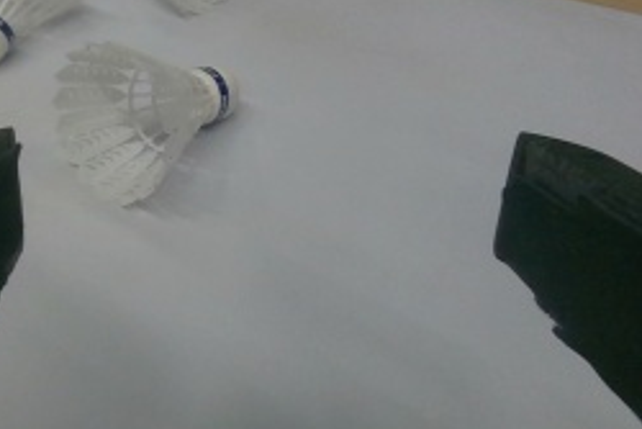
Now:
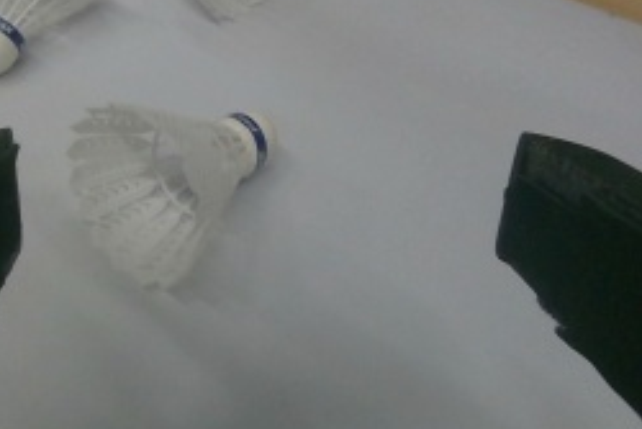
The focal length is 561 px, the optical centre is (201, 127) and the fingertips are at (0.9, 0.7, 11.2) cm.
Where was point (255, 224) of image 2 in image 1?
[223, 161]
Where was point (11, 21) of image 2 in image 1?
[1, 16]
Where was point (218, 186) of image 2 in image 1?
[186, 126]
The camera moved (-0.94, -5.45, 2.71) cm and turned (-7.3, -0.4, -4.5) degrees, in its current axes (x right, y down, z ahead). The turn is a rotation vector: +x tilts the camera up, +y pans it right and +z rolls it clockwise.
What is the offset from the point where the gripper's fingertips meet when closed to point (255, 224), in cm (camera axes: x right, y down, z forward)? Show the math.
In image 1: (223, 161)
Lens distortion: small
With the camera's turn undone = (223, 161) rotated by (7.3, 0.4, 4.5) degrees = (227, 91)
Parallax in y = 91 - 224 = -133 px
Pixels from centre = 91 - 127 = -36 px
Depth = (focal length * move down - pixels from centre * move ahead) / parallax = (561 * (-5.45) - (-36) * 2.71) / (-133) = (-3057.45 - (-97.56)) / (-133) = -2959.89 / (-133) = 22.3 cm
Right of the camera = (x - centre x) * depth / focal length = (255 - 201) * 22.3 / 561 = 2.1 cm
Down from the camera = (y - centre y) * depth / focal length = (224 - 127) * 22.3 / 561 = 3.9 cm
From the fingertips = (right, down, depth) - fingertips = (2.1, 3.9, 22.3) - (0.9, 0.7, 11.2) = (1.2, 3.2, 11.1) cm
If I closed now, would that point be between the fingertips? no
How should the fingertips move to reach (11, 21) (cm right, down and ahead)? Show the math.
In image 1: (1, 16)
Lens distortion: small
With the camera's turn undone = (1, 16) rotated by (7.3, 0.4, 4.5) degrees = (11, -76)
Parallax in y = -76 - 21 = -97 px
Pixels from centre = -76 - 127 = -203 px
Depth = (focal length * move down - pixels from centre * move ahead) / parallax = (561 * (-5.45) - (-203) * 2.71) / (-97) = (-3057.45 - (-550.13)) / (-97) = -2507.32 / (-97) = 25.8 cm
Right of the camera = (x - centre x) * depth / focal length = (11 - 201) * 25.8 / 561 = -8.7 cm
Down from the camera = (y - centre y) * depth / focal length = (21 - 127) * 25.8 / 561 = -4.9 cm
From the fingertips = (right, down, depth) - fingertips = (-8.7, -4.9, 25.8) - (0.9, 0.7, 11.2) = (-9.6, -5.6, 14.6) cm
If I closed now, would that point be between the fingertips? no
